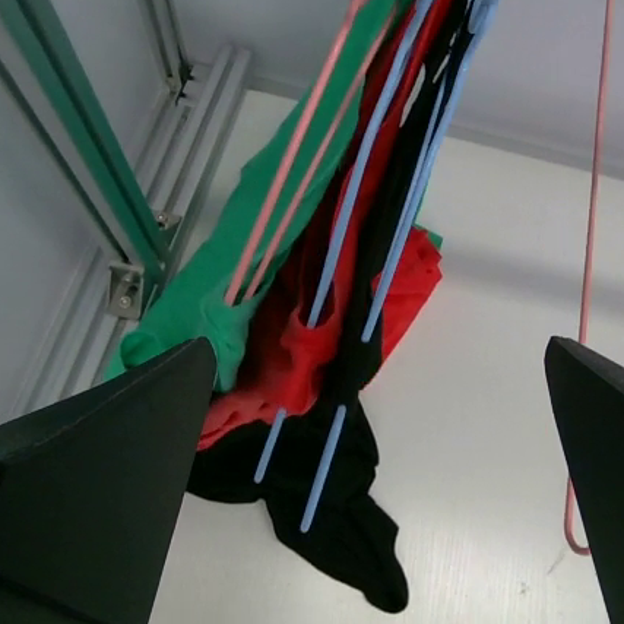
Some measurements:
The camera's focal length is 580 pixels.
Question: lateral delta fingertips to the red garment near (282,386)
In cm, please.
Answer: 4.5 centimetres left

